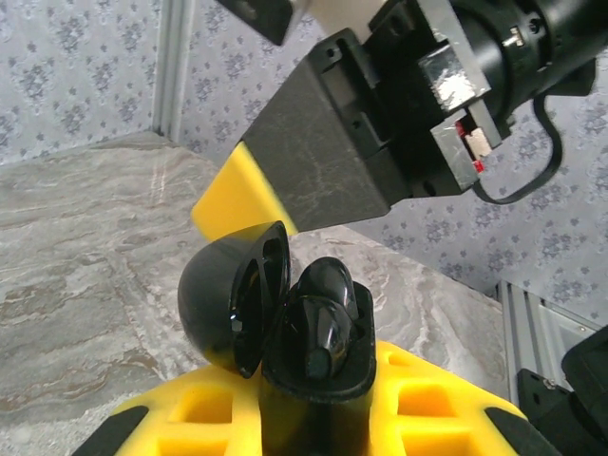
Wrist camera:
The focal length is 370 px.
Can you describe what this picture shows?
Yellow gripper fingers are at a glossy black item with a rounded, open lid, above a grey marbled surface, with another black robot arm reaching in from above and floral-patterned walls behind.
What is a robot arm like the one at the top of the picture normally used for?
It is used to pick up, move and place things.
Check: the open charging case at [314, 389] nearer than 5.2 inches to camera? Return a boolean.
true
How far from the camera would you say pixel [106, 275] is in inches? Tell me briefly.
The distance between the lens and pixel [106, 275] is 15.9 inches.
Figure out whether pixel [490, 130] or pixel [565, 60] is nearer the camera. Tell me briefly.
Depth-wise, of pixel [565, 60] and pixel [490, 130], the nearer is pixel [490, 130].
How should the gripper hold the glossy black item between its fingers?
Gently, without squeezing hard.
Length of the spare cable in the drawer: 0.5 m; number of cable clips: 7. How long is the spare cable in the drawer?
0.5 m
